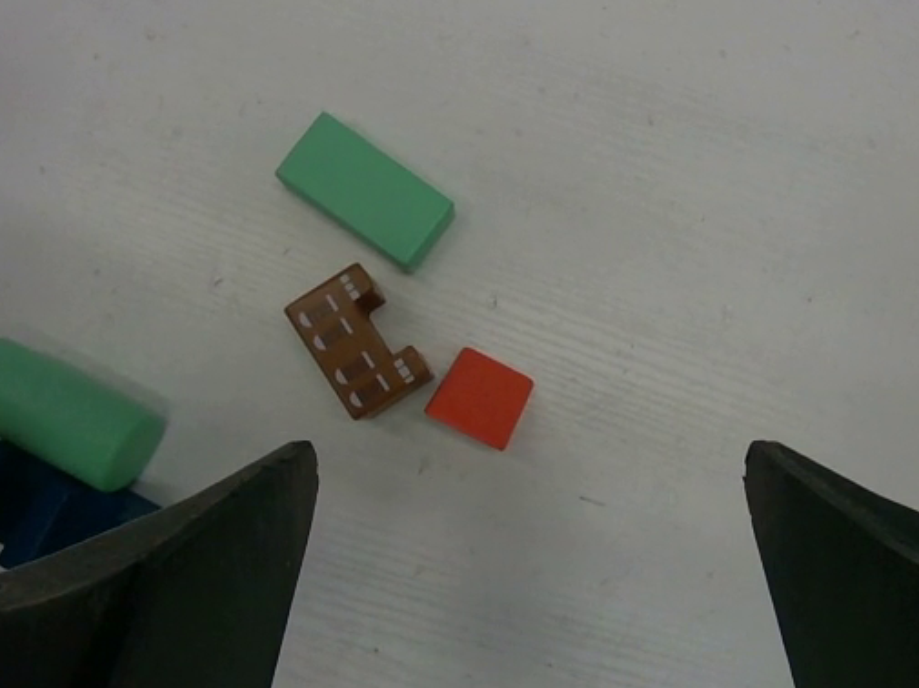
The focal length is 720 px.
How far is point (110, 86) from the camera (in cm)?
24.9
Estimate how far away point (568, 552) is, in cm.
25.6
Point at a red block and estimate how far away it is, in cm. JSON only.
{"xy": [479, 397], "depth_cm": 24.4}
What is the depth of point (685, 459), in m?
0.261
